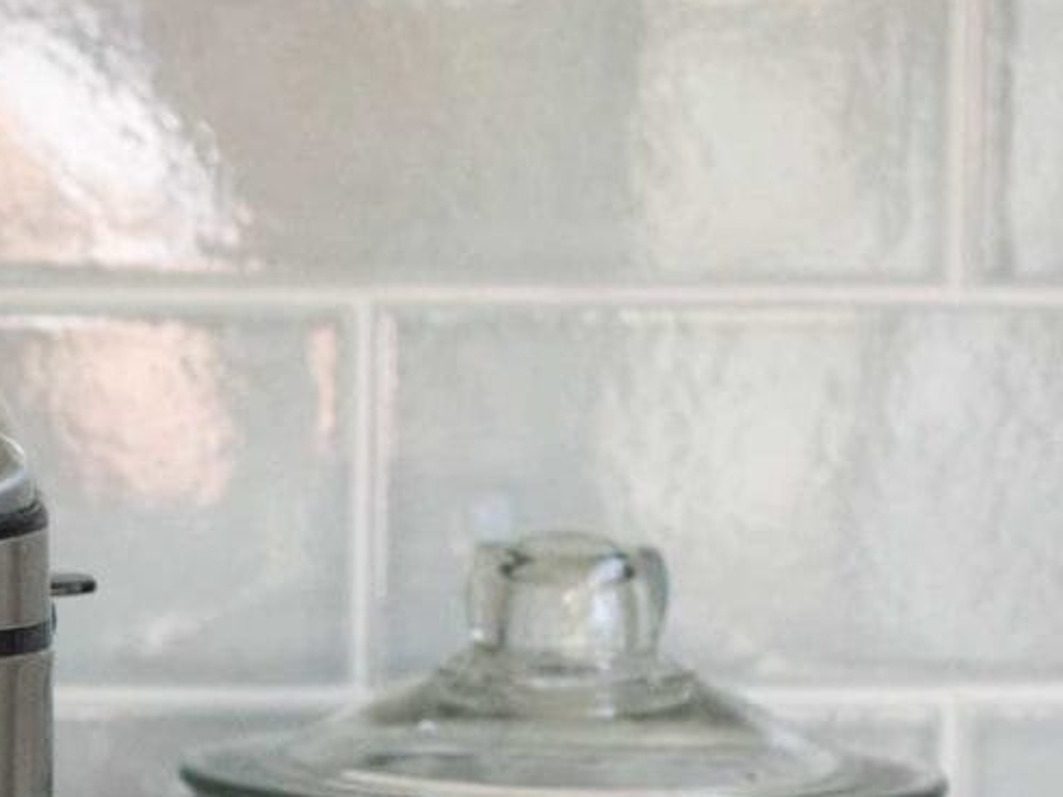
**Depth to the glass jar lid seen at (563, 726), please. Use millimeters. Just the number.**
1262

